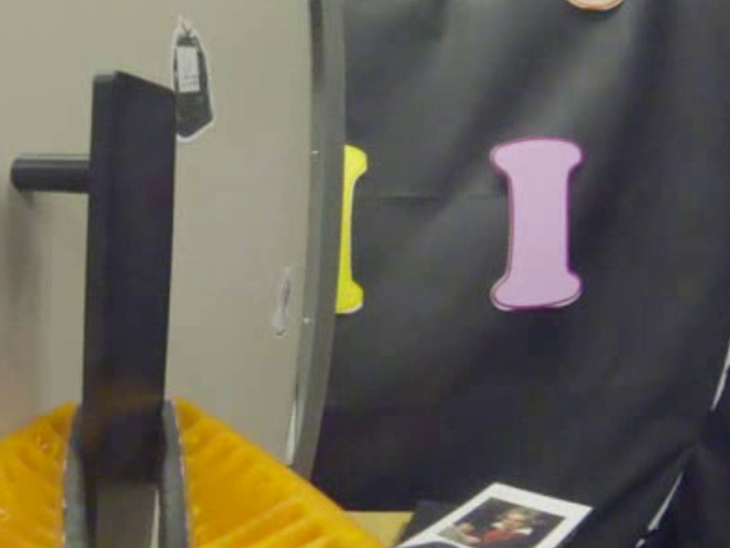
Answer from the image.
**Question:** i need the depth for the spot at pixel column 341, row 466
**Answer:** 28.7 cm

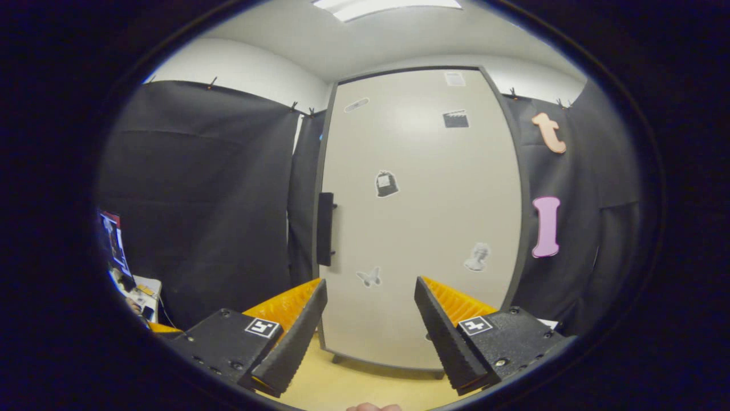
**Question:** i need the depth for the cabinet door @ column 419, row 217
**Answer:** 28.7 cm

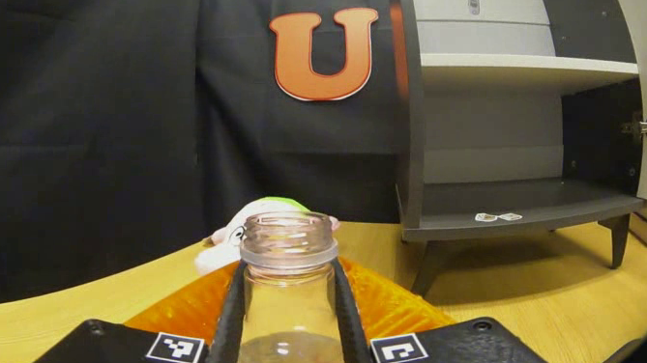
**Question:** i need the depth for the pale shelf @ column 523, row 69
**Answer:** 26.1 cm

